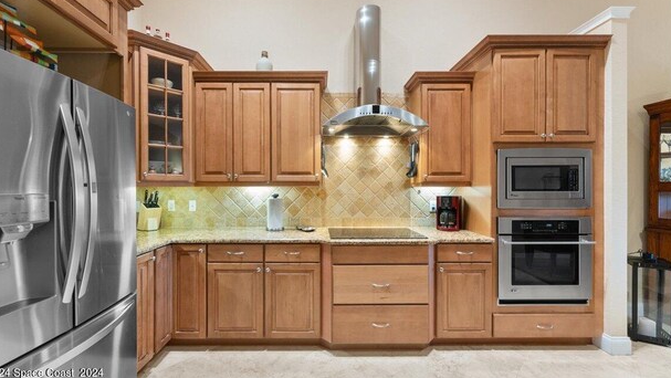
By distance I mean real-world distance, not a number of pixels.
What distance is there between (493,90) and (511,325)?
192cm

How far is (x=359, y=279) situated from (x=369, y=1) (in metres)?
2.84

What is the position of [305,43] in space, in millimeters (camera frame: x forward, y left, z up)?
(3339, 318, 1534)

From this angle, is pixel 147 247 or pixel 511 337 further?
pixel 511 337

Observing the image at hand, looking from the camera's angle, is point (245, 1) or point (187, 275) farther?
point (245, 1)

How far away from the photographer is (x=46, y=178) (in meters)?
1.10

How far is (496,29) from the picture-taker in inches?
134

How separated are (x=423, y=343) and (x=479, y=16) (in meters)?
3.30

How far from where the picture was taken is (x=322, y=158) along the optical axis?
3.04 metres

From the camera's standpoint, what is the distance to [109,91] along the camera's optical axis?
2017 mm

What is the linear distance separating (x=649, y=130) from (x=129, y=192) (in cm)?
464

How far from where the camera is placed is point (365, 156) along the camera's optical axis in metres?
3.32

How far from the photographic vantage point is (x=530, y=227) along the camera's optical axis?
260 cm

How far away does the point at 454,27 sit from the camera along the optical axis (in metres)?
3.40

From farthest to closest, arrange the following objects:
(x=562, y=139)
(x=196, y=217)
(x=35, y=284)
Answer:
(x=196, y=217), (x=562, y=139), (x=35, y=284)

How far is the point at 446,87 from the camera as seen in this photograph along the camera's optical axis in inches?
116

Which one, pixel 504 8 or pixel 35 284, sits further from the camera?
pixel 504 8

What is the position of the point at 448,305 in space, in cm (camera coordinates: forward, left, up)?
(260, -92, -96)

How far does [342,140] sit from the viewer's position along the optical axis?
3301 mm

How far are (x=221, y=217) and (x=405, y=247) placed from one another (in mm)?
1877

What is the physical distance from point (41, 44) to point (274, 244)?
6.13 ft

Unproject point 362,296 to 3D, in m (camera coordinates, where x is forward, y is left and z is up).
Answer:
(2.53, -0.21, -0.86)

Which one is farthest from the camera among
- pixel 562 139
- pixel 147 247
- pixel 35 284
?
pixel 562 139
